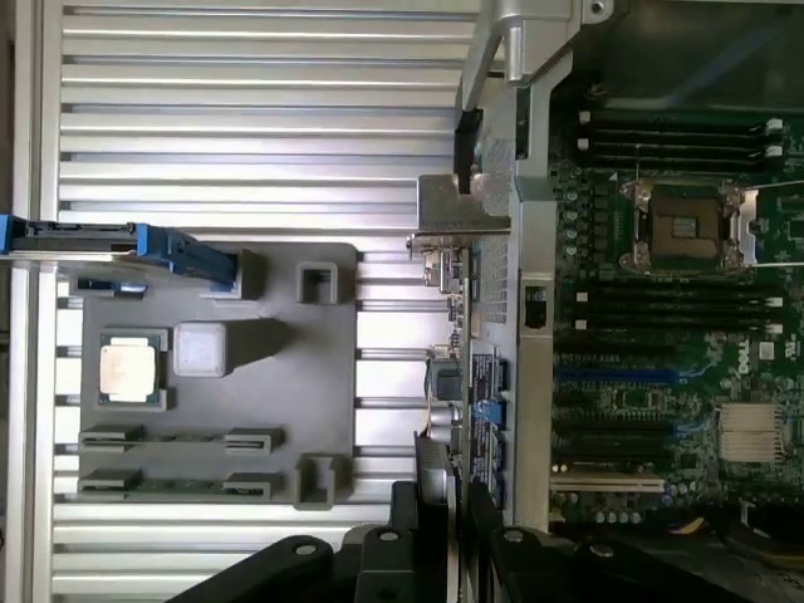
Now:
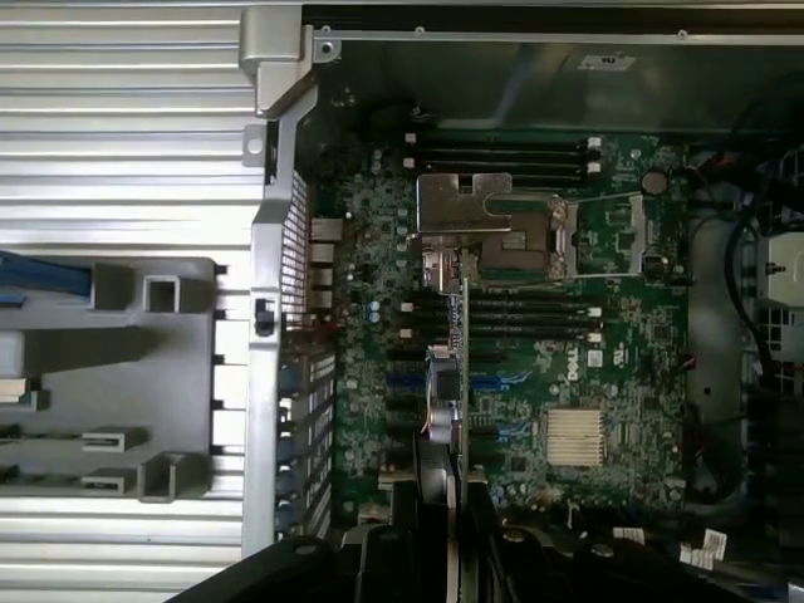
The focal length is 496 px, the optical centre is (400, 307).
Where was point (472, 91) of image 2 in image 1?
[680, 65]
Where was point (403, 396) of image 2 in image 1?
[569, 391]
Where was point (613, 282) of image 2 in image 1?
[785, 271]
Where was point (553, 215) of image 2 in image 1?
[726, 201]
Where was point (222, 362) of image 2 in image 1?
[362, 356]
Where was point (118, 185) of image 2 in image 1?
[247, 163]
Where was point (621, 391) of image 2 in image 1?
[795, 384]
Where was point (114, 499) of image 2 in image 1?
[248, 505]
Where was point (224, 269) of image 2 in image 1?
[362, 256]
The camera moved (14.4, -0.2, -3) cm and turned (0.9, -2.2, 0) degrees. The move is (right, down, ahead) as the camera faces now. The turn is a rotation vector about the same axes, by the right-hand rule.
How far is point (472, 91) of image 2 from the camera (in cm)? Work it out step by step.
In image 1: (680, 65)
Lens distortion: small
Without the rotation = (680, 65) rotated by (-0.9, 2.2, 0) degrees = (703, 69)
Disparity in x = 703 - 472 = 231 px
Pixels from centre = 703 - 400 = 303 px
Depth = (focal length * move right - pixels from centre * move ahead) / disparity = (496 * 14.4 - 303 * (-3)) / 231 = (7142.4 - (-909)) / 231 = 8051.4 / 231 = 34.9 cm
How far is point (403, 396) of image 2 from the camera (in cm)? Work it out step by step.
In image 1: (569, 391)
Lens distortion: small
Without the rotation = (569, 391) rotated by (-0.9, 2.2, 0) degrees = (591, 400)
Disparity in x = 591 - 403 = 188 px
Pixels from centre = 591 - 400 = 191 px
Depth = (focal length * move right - pixels from centre * move ahead) / disparity = (496 * 14.4 - 191 * (-3)) / 188 = (7142.4 - (-573)) / 188 = 7715.4 / 188 = 41.0 cm
